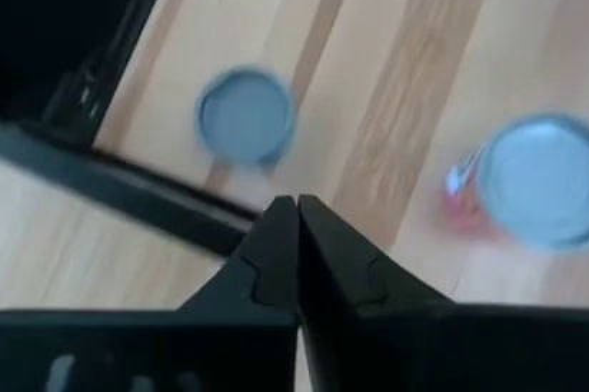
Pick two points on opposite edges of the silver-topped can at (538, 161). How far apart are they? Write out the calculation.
Actual size ≈ 5.9 cm
Edge pixels: (538, 115), (538, 245)
Size in pixels = 245 - 115 = 130 px
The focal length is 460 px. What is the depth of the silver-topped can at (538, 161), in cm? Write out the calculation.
Depth = focal length * actual size / size in pixels = 460 * 5.9 / 130 = 20.9 cm
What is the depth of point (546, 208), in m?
0.206
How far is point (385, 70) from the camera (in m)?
0.313
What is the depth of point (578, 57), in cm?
28.7
